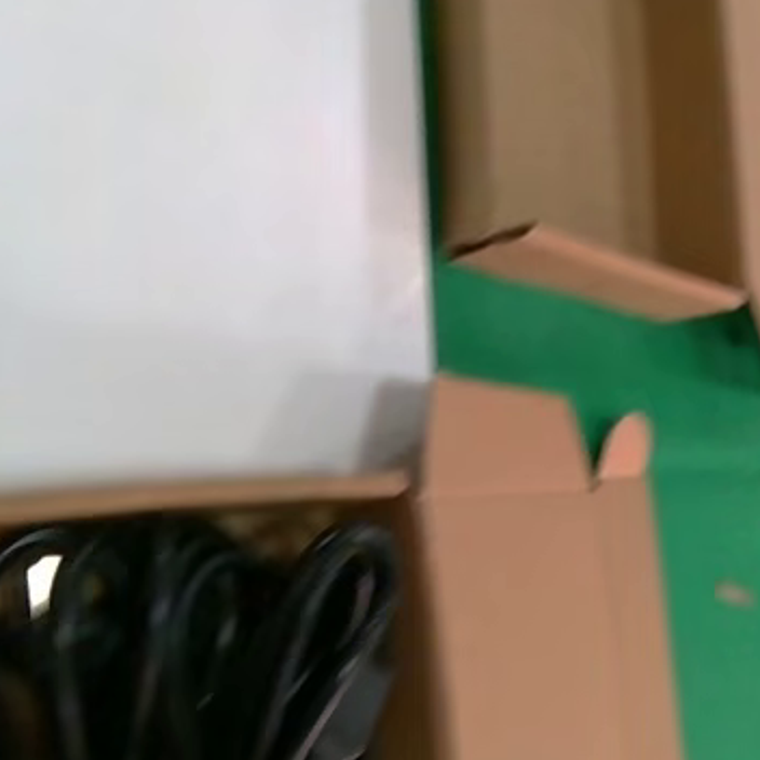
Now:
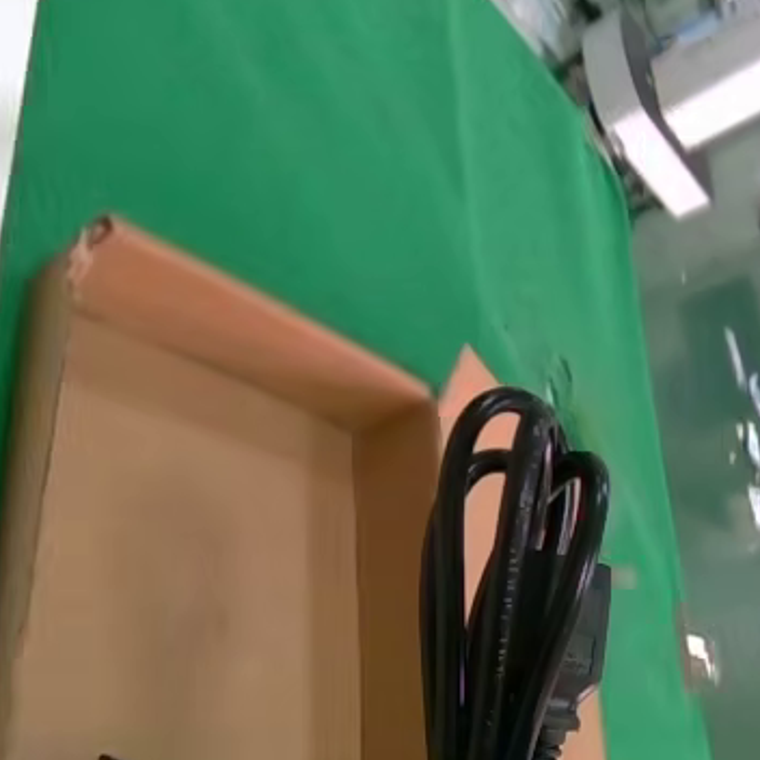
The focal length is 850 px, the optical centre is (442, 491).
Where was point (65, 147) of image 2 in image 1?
out of view
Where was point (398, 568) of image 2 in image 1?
[682, 50]
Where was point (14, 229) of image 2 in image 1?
out of view
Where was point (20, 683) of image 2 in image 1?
[472, 56]
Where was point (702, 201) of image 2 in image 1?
out of view
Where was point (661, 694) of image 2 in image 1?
out of view
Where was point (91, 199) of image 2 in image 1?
out of view
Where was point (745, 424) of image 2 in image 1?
out of view
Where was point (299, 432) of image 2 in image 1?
out of view
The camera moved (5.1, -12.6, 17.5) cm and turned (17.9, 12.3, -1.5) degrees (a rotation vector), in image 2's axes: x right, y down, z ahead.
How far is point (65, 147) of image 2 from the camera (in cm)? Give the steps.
Match in image 1: out of view, so can't triangulate
Depth by eye ≈ 33.7 cm
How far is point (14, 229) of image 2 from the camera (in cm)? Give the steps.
Match in image 1: out of view, so can't triangulate
Depth by eye ≈ 30.8 cm
